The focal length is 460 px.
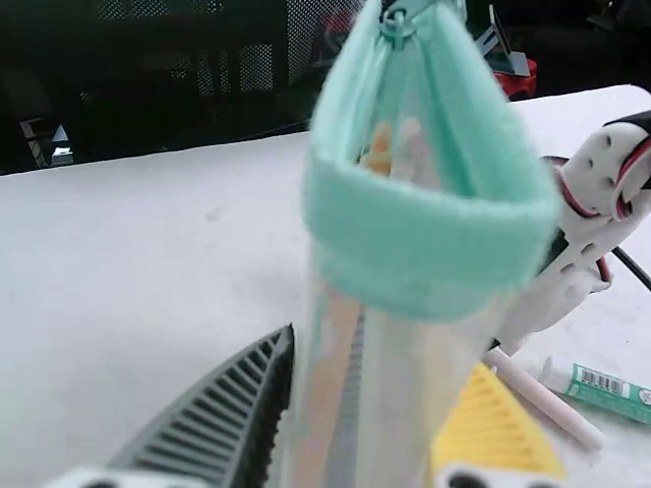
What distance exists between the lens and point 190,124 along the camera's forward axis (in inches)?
25.87

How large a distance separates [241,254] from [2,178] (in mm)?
269

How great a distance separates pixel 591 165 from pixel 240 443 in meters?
0.173

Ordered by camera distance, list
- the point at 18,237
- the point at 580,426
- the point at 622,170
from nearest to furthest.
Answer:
1. the point at 622,170
2. the point at 580,426
3. the point at 18,237

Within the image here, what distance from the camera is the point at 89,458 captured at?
25.2cm

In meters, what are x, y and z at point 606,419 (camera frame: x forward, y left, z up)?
(0.270, -0.164, -0.102)

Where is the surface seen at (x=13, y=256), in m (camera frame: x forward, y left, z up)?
(0.369, 0.251, -0.009)

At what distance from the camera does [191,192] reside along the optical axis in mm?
437

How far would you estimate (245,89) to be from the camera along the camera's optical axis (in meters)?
0.645

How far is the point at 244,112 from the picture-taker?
67.1 cm

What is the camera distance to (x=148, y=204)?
0.422 meters

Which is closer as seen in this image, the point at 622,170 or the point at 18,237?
the point at 622,170

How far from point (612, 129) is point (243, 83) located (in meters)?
0.544

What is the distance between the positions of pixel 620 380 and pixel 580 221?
140mm

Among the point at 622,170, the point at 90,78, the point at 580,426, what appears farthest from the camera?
the point at 90,78

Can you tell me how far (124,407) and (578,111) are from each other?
0.579 meters

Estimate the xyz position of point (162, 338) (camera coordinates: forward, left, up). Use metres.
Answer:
(0.311, 0.111, -0.063)

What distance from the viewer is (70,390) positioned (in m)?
0.282

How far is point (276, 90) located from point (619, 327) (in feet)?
1.714

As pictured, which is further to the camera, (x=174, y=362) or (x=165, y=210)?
(x=165, y=210)

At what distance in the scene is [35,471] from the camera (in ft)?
0.805

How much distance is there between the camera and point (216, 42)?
0.579 meters

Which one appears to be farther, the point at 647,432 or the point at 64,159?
the point at 64,159
